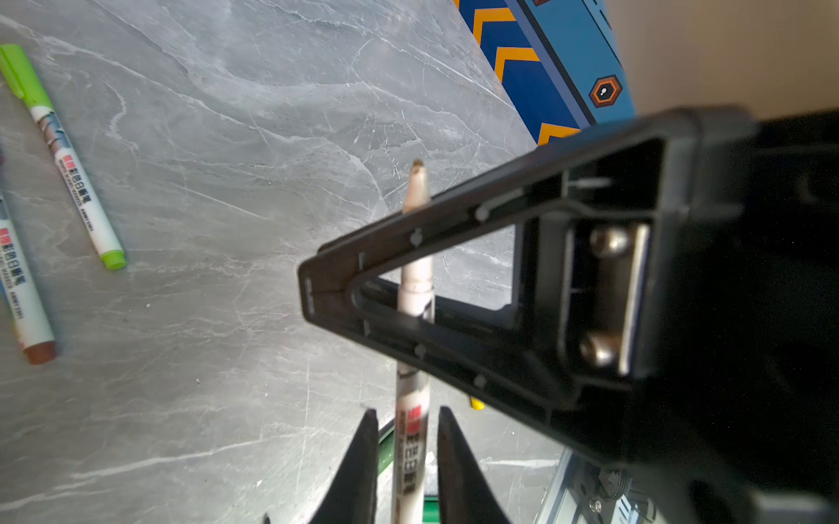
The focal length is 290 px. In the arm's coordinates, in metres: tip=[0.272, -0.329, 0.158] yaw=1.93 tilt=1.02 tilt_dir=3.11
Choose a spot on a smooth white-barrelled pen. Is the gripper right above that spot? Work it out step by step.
Smooth white-barrelled pen: at (415, 297)
Where the gripper would land: (410, 423)
Offset right in the image ≈ -0.015 m
Offset up in the image ≈ 0.030 m
Image right, in the arm's axes = (cos(yaw), sin(yaw)) = (cos(1.93), sin(1.93)) = (-0.352, 0.936)
Image up, in the arm's axes = (-sin(yaw), cos(yaw)) = (-0.936, -0.352)
Move = offset right × image right + offset up × image up = -0.015 × (-0.352, 0.936) + 0.030 × (-0.936, -0.352) = (-0.023, -0.025) m
Goal = tip + move = (0.272, -0.329) + (-0.023, -0.025) = (0.249, -0.354) m
Length of the move = √((-0.023)² + (-0.025)²) = 0.034 m
Lined up (within 0.02 m)? 0.034 ≥ 0.02, so no
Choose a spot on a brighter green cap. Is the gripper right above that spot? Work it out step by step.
Brighter green cap: at (115, 257)
Where the gripper would land: (410, 423)
Offset right in the image ≈ -0.121 m
Offset up in the image ≈ 0.078 m
Image right, in the arm's axes = (cos(yaw), sin(yaw)) = (cos(1.93), sin(1.93)) = (-0.352, 0.936)
Image up, in the arm's axes = (-sin(yaw), cos(yaw)) = (-0.936, -0.352)
Move = offset right × image right + offset up × image up = -0.121 × (-0.352, 0.936) + 0.078 × (-0.936, -0.352) = (-0.030, -0.141) m
Goal = tip + move = (0.272, -0.329) + (-0.030, -0.141) = (0.242, -0.470) m
Length of the move = √((-0.030)² + (-0.141)²) = 0.144 m
Lined up (within 0.02 m)? 0.144 ≥ 0.02, so no
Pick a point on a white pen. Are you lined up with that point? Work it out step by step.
White pen: at (94, 226)
Where the gripper would land: (410, 423)
Offset right in the image ≈ -0.135 m
Offset up in the image ≈ 0.092 m
Image right, in the arm's axes = (cos(yaw), sin(yaw)) = (cos(1.93), sin(1.93)) = (-0.352, 0.936)
Image up, in the arm's axes = (-sin(yaw), cos(yaw)) = (-0.936, -0.352)
Move = offset right × image right + offset up × image up = -0.135 × (-0.352, 0.936) + 0.092 × (-0.936, -0.352) = (-0.039, -0.159) m
Goal = tip + move = (0.272, -0.329) + (-0.039, -0.159) = (0.233, -0.488) m
Length of the move = √((-0.039)² + (-0.159)²) = 0.164 m
Lined up (within 0.02 m)? 0.164 ≥ 0.02, so no
